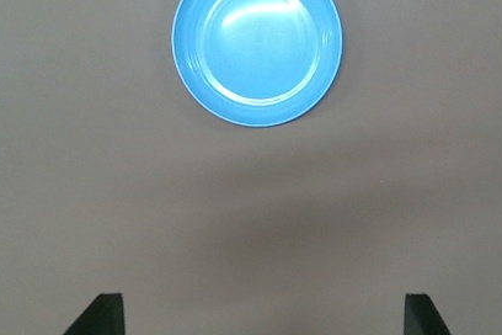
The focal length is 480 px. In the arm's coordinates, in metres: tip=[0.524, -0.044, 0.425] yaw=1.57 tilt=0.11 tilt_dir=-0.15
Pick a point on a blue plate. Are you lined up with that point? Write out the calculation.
Blue plate: at (256, 40)
Going straight down, the gripper lands at: (292, 109)
Error right in the picture: about -0.041 m
Error up in the picture: about 0.082 m
Picture right, in the arm's axes = (cos(yaw), sin(yaw)) = (cos(1.57), sin(1.57)) = (0.001, 1.000)
Picture up, in the arm's axes = (-sin(yaw), cos(yaw)) = (-1.000, 0.001)
Move = error right * picture right + error up * picture up = -0.041 * (0.001, 1.000) + 0.082 * (-1.000, 0.001) = (-0.082, -0.041) m
Goal = tip + move = (0.524, -0.044) + (-0.082, -0.041) = (0.442, -0.085) m
Length of the move = sqrt((-0.082)^2 + (-0.041)^2) = 0.092 m
Lined up (within 0.02 m)? 0.092 >= 0.02, so no
